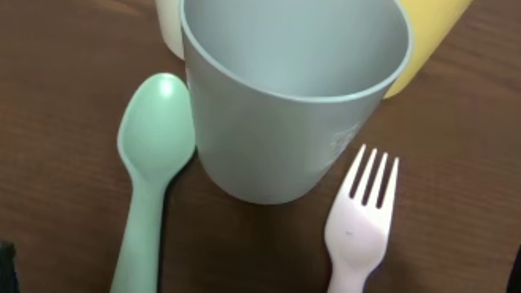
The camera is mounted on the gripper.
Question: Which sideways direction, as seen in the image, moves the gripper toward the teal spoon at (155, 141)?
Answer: left

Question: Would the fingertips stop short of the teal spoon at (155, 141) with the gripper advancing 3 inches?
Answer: yes

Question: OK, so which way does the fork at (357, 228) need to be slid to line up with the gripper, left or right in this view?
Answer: left

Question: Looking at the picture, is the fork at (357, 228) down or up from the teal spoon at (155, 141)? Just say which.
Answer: down

